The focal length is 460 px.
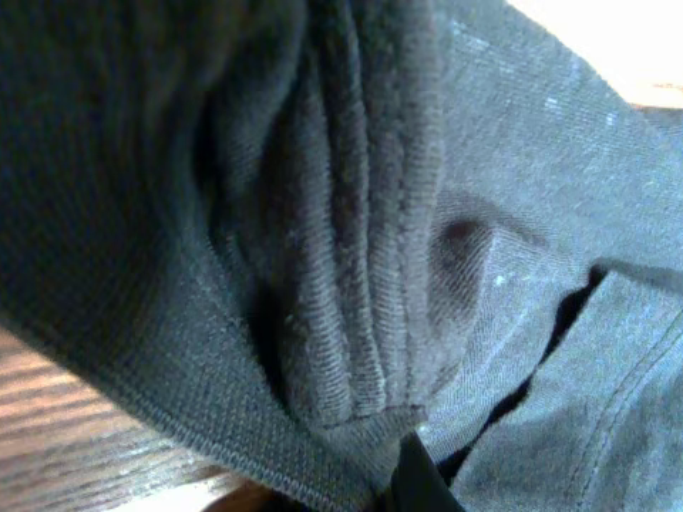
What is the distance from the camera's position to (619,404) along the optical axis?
4.33 inches

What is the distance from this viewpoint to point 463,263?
7.9 cm

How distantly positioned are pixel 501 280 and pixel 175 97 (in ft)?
0.204

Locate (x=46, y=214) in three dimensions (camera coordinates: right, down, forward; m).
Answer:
(-0.035, -0.005, 0.056)

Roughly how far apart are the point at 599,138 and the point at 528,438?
6.8 cm

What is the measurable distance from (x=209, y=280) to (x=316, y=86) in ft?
0.099

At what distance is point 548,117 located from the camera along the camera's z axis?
0.268 feet

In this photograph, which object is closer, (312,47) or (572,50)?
(312,47)

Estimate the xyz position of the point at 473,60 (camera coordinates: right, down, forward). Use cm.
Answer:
(2.1, -3.1, 7.3)

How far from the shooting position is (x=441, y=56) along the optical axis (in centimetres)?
7.0

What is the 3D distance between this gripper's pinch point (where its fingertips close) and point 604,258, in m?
0.065

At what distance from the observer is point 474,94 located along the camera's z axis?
7.5cm

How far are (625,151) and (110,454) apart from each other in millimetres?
111

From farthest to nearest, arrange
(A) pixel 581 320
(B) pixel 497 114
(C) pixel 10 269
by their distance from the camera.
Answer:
(A) pixel 581 320 → (B) pixel 497 114 → (C) pixel 10 269

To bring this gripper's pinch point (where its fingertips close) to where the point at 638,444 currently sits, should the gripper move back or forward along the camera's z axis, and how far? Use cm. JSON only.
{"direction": "forward", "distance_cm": 1.8}

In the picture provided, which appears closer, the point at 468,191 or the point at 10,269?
the point at 10,269

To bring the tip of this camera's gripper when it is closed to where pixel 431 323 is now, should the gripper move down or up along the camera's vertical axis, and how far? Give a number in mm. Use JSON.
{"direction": "up", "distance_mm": 23}

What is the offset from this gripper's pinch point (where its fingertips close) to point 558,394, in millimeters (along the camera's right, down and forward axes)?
(46, -2, 9)

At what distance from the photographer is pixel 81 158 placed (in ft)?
0.184

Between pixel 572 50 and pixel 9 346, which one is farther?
pixel 572 50

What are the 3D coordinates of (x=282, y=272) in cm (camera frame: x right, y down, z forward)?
(-0.8, 0.2, 6.5)

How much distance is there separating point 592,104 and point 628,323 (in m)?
0.053

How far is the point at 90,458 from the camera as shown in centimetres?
7.4

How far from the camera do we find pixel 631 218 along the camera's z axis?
10.0 cm

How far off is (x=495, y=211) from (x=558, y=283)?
2.5 cm

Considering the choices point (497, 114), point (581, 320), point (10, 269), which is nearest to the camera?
point (10, 269)

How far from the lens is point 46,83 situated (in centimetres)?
5.3
